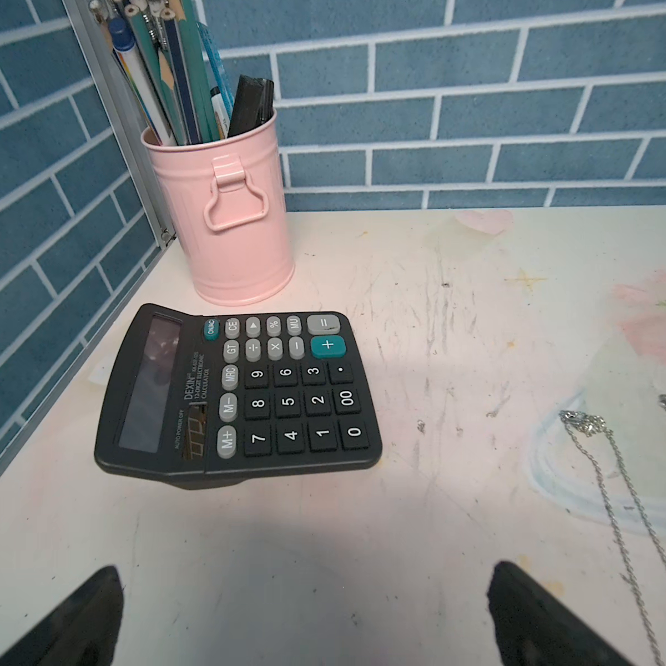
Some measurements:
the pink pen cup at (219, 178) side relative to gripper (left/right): left
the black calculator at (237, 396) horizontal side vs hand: left
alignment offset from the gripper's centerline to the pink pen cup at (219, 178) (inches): left: 2.2, up: 2.9
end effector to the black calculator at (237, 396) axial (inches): 4.8
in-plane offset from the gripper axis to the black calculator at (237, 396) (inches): left: 1.6, down: 1.2
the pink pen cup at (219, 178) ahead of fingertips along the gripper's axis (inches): 8.0
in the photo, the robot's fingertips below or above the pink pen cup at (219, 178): below
